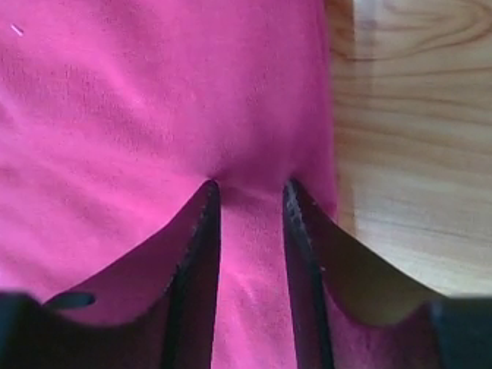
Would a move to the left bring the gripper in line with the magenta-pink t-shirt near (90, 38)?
yep
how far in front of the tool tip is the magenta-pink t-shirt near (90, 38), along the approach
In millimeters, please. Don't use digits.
twenty-eight millimetres
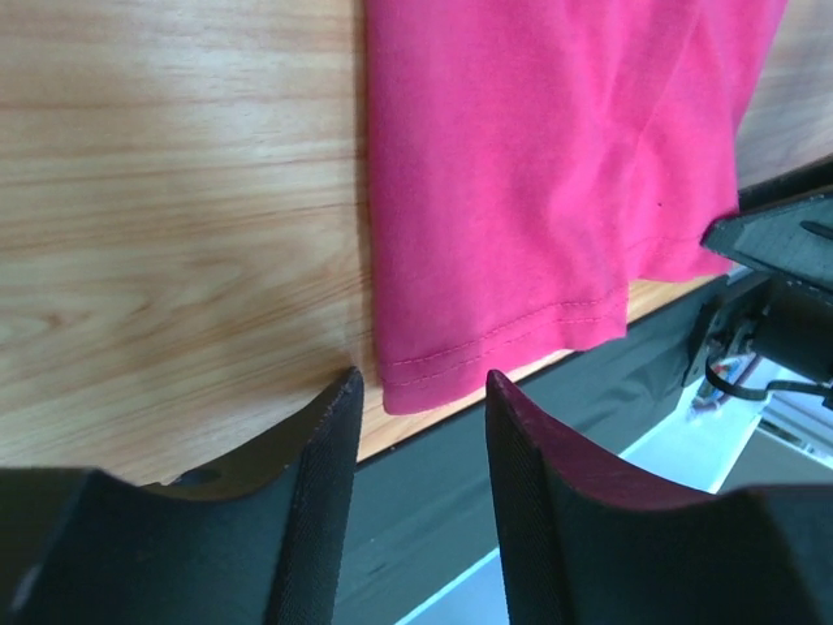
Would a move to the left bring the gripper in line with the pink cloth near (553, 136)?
nope
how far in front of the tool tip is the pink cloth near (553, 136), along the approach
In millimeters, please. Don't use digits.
forty-six millimetres
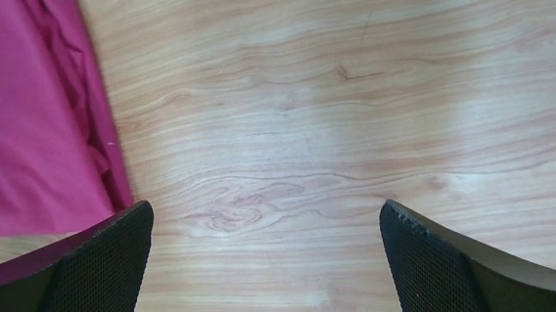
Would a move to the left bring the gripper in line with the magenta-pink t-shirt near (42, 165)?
yep
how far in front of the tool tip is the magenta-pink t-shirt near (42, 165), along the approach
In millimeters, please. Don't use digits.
one hundred four millimetres
